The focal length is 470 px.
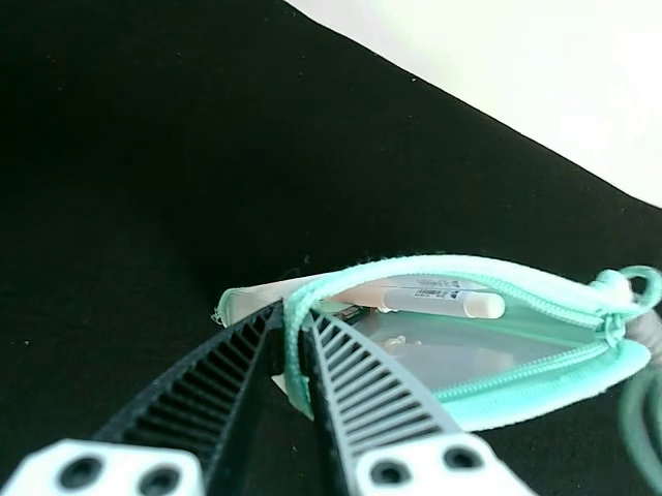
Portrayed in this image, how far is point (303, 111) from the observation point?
267 millimetres

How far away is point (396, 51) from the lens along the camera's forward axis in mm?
281

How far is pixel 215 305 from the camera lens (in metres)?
0.25

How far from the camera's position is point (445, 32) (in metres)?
0.29

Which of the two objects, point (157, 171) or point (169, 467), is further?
point (157, 171)

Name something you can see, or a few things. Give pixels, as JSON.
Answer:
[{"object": "white pen", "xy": [440, 300]}]

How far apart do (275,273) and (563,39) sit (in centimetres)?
23.9

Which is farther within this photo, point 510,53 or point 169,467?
point 510,53

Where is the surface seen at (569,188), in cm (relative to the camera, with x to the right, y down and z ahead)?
(15.6, -3.4, 29.6)

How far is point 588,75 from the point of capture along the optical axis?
0.31 meters

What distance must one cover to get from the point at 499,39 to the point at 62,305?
11.61 inches

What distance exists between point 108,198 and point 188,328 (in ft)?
0.26

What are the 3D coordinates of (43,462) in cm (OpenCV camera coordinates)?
(-4.2, 3.3, 7.1)

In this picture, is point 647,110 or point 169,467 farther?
point 647,110

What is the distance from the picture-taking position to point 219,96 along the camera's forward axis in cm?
25.8

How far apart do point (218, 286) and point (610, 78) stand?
284 millimetres

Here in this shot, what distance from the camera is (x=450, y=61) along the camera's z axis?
287mm

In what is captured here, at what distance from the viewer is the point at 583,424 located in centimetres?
30.4
